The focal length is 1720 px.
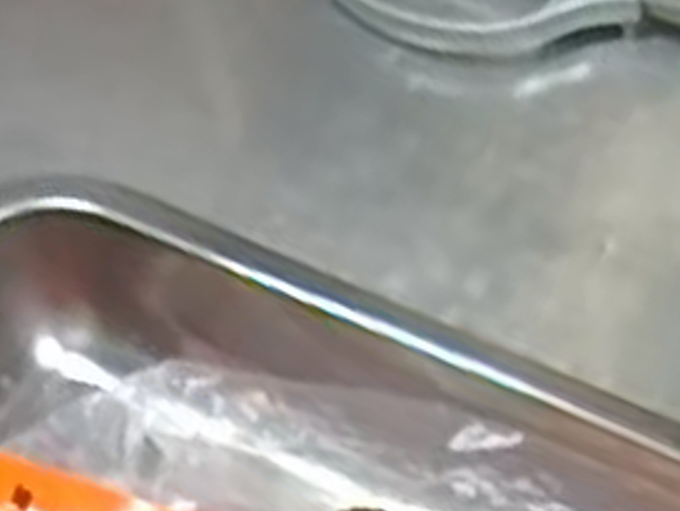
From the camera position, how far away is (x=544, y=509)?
1.359 ft

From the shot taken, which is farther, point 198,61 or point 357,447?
point 198,61

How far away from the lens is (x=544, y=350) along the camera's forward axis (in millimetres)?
483

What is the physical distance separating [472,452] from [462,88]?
167 millimetres

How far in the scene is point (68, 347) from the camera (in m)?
0.487

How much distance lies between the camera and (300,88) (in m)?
0.565

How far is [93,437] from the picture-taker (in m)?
0.460

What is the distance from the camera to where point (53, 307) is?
0.486m

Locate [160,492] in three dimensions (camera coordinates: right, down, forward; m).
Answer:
(-0.046, 0.061, 0.446)

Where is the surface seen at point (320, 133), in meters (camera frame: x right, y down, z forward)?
(-0.006, -0.039, 0.554)

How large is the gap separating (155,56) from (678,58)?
0.561 feet

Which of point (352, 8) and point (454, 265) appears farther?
point (352, 8)

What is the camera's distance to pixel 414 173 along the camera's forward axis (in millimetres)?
540

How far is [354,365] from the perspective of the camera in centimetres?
51.8

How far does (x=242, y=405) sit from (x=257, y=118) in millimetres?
149

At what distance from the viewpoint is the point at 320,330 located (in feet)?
1.717

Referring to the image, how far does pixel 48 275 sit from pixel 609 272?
6.32 inches

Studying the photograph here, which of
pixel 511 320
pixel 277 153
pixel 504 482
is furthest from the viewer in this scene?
pixel 277 153

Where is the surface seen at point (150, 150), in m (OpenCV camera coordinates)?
(-0.059, -0.033, 0.553)

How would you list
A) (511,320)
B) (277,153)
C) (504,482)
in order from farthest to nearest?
(277,153), (511,320), (504,482)

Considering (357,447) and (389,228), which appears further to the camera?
(389,228)

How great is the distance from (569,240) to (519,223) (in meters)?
0.018

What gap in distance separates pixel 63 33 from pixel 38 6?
0.052ft
